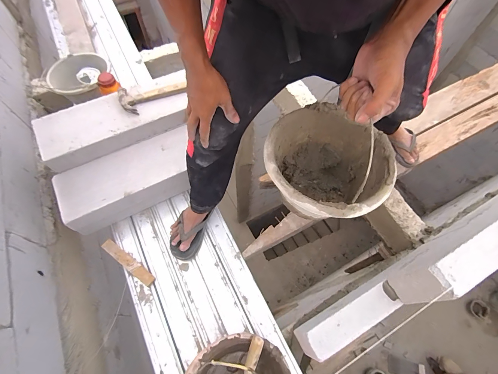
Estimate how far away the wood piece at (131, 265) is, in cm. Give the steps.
Endpoints: (104, 242), (153, 282)
Physical size ~ 22.3 cm
Size in pixels = sqrt((153 - 104)**2 + (282 - 242)**2) = 63 px
Focal length ~ 260 px
Depth = focal length * physical size / size in pixels = 260 * 22.3 / 63 = 92.0 cm
